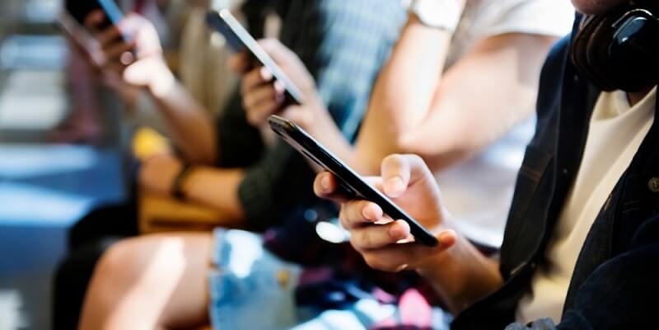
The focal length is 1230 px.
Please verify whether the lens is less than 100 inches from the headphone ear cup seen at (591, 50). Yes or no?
yes
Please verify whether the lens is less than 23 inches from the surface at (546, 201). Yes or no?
no
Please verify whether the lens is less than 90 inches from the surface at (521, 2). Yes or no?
yes
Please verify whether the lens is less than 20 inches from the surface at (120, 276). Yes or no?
no
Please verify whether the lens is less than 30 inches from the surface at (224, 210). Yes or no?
no
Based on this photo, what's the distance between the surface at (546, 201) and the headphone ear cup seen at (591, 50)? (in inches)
around 7.1 inches
